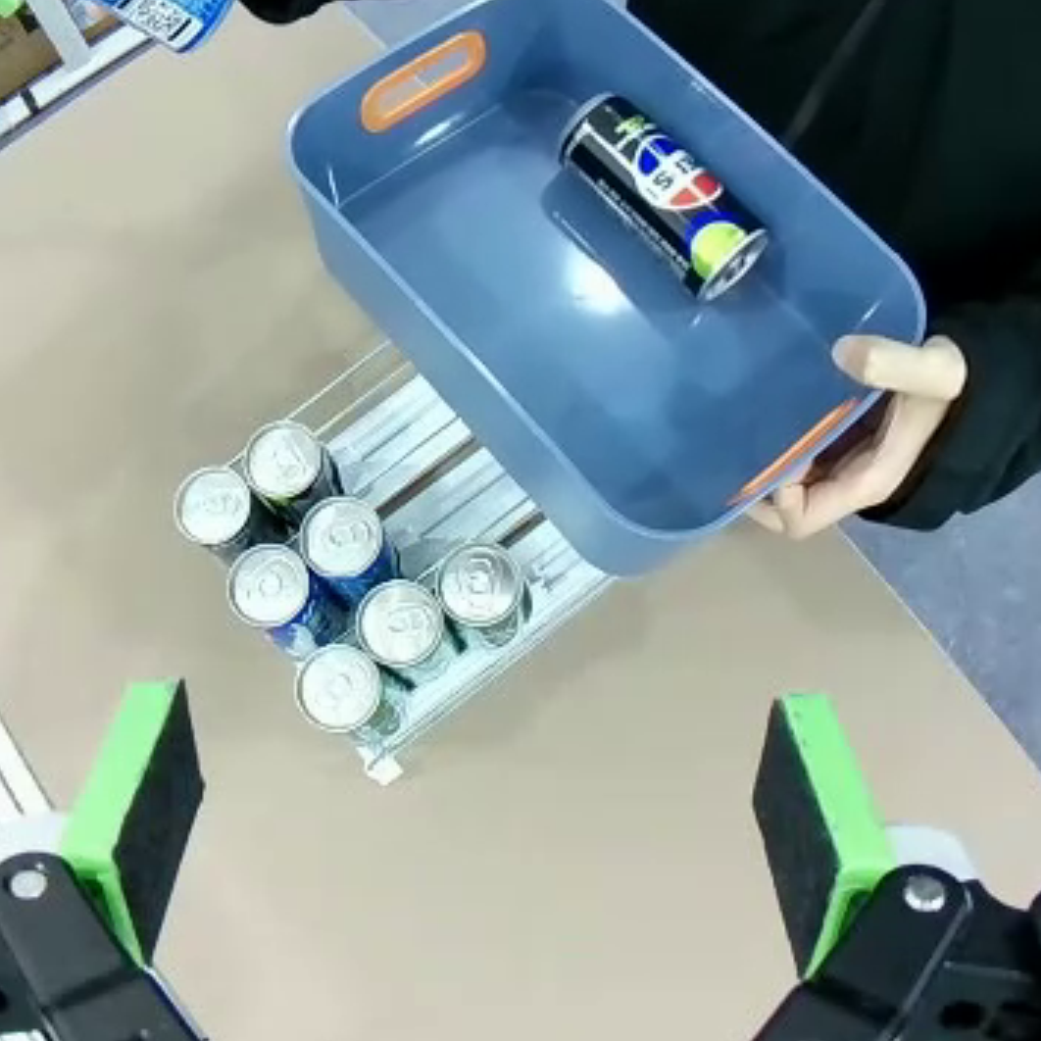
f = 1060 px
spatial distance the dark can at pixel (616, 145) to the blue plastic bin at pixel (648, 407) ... 0.136 metres
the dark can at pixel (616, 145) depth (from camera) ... 0.531 metres
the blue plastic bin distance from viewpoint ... 0.530 metres
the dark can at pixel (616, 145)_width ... 0.049 metres
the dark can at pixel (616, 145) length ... 0.122 metres
